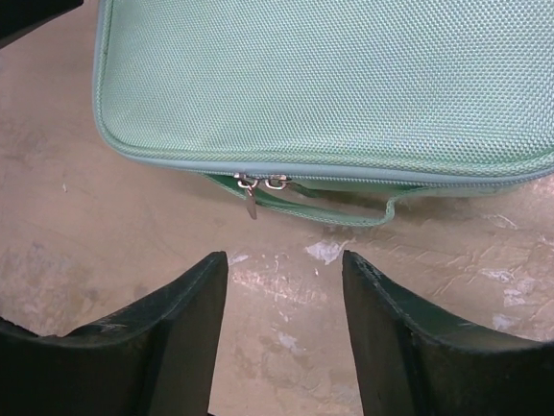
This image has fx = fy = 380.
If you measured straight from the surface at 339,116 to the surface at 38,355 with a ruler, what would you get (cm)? ~14.2 centimetres
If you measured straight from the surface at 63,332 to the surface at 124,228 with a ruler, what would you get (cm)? ~11.9 centimetres
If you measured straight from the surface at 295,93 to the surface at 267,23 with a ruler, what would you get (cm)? ~3.9 centimetres
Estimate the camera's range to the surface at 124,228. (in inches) ~12.8 inches
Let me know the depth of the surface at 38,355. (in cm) ~4.3 centimetres
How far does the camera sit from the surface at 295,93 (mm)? ~171 millimetres
